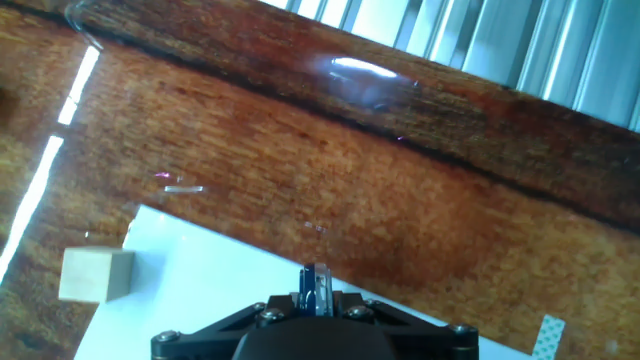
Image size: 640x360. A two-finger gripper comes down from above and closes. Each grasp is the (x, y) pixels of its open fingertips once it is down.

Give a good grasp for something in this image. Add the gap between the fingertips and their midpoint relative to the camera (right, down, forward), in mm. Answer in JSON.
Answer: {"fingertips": [[48, 269], [161, 274]], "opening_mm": 73, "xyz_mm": [-140, 62, 291]}

